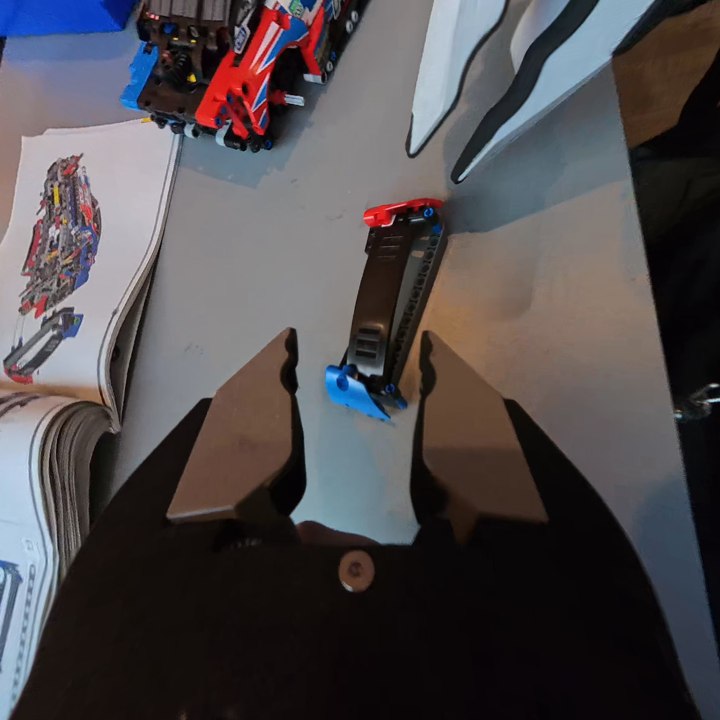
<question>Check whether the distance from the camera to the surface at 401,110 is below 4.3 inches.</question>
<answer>no</answer>
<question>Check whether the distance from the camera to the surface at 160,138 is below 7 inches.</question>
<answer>no</answer>
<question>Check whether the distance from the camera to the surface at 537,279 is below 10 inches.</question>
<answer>yes</answer>
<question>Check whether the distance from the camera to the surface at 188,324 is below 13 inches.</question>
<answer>yes</answer>
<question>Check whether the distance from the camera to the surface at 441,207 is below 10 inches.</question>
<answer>yes</answer>
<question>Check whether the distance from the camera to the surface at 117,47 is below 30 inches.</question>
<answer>yes</answer>
